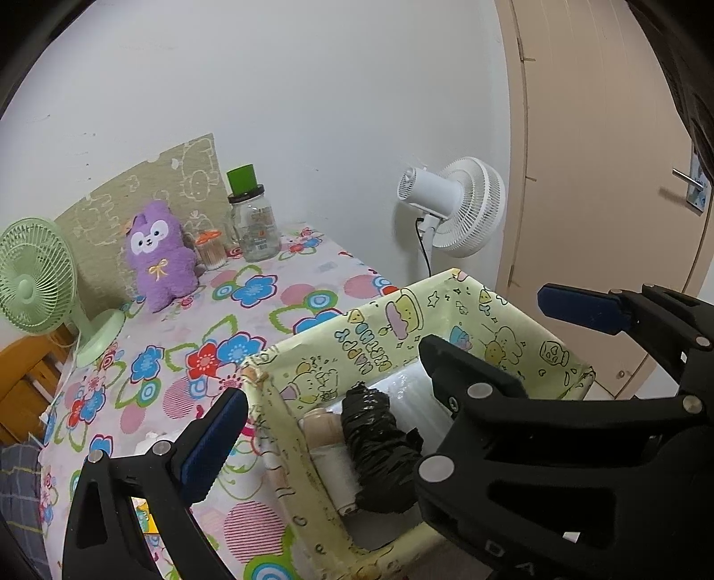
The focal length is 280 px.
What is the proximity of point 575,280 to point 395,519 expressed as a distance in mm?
1102

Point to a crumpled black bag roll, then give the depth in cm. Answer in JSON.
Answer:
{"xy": [375, 437], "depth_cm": 18.5}

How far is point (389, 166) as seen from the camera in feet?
2.281

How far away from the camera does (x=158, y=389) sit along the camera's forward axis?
282 mm

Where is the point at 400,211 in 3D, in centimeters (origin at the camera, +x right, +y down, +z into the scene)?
(12.2, -30.7, 79.8)

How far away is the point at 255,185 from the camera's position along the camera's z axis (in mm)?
440

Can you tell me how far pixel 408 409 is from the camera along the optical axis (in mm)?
223

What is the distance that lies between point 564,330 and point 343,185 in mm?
1077

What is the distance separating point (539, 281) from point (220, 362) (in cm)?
121.4

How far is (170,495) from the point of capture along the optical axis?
48mm

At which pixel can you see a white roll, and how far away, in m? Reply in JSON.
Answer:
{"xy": [335, 468], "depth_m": 0.179}

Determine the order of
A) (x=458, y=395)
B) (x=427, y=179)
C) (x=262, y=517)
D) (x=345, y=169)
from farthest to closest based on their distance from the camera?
(x=345, y=169) > (x=427, y=179) > (x=262, y=517) > (x=458, y=395)

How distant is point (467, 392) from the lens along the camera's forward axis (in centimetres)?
6.6

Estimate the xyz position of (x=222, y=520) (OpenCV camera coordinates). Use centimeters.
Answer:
(-11.9, 18.0, 16.3)

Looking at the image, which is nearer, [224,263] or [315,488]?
[315,488]

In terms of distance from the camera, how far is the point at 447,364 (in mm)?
89

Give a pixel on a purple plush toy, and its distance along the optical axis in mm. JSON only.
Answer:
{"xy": [159, 256], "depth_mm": 406}

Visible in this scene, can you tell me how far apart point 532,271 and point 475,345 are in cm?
106.3

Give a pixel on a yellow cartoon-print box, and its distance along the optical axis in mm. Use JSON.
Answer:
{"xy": [357, 330], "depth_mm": 205}

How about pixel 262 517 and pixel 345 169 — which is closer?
pixel 262 517

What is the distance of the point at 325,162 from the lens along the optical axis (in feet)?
1.987
